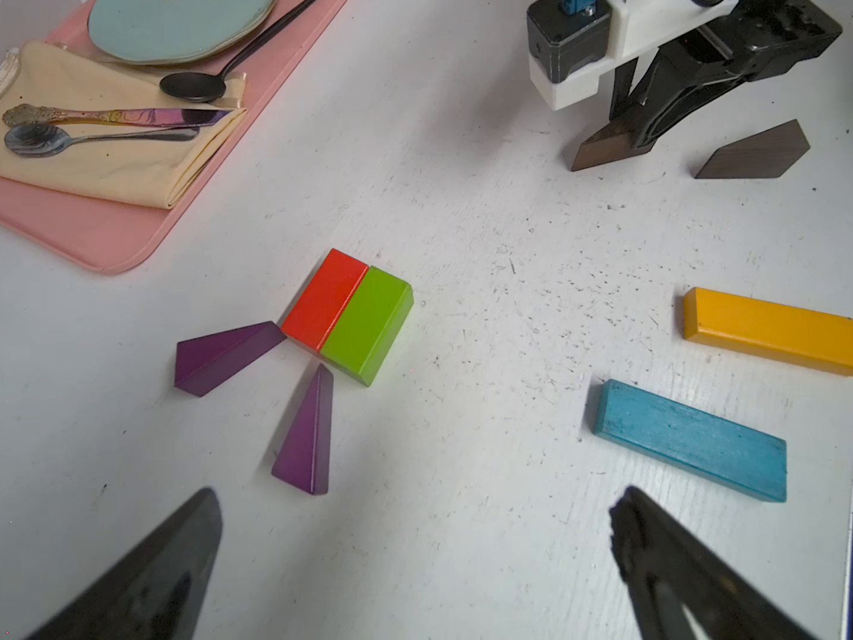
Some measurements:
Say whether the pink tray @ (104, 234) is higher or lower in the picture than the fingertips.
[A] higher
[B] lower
[A]

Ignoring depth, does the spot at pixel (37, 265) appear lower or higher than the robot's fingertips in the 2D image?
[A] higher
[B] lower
[A]

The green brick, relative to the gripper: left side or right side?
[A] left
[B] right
[A]

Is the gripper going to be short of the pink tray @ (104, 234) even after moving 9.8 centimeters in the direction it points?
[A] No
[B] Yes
[B]

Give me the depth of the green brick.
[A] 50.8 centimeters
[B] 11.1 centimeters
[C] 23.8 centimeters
[C]

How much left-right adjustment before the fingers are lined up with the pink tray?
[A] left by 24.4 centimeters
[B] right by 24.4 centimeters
[A]

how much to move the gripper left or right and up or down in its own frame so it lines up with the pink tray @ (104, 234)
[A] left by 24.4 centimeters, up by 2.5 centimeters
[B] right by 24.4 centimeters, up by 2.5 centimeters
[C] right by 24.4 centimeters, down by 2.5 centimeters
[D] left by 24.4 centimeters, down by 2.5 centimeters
[D]

